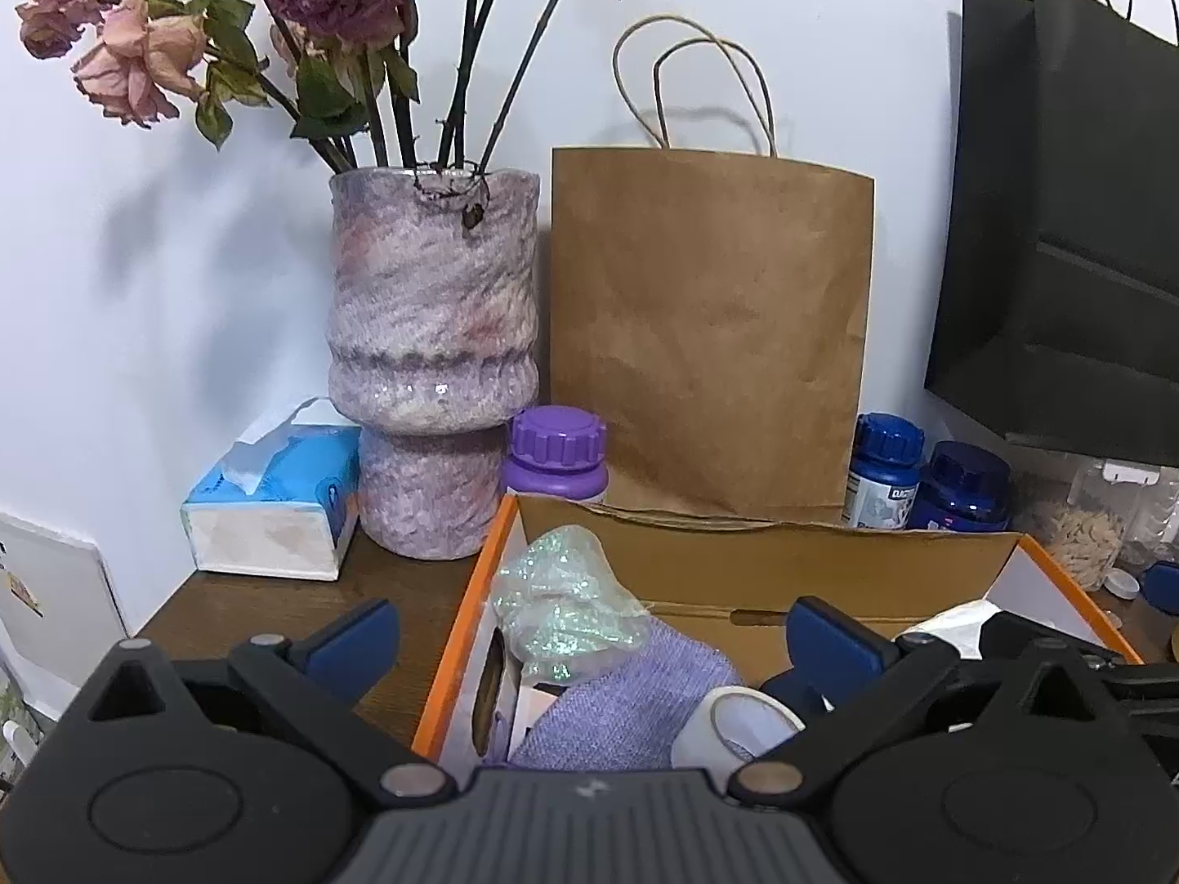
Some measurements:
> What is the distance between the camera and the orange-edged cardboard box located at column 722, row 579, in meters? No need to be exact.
Estimated at 0.34 meters.
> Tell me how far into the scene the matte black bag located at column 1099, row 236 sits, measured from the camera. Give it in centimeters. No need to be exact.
About 27 centimeters from the camera.
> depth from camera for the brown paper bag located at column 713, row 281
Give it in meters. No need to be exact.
It's 0.34 meters away.
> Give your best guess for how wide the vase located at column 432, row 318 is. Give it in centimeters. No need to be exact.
I'd estimate 12 centimeters.
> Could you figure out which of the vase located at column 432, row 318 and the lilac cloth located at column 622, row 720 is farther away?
Probably the vase.
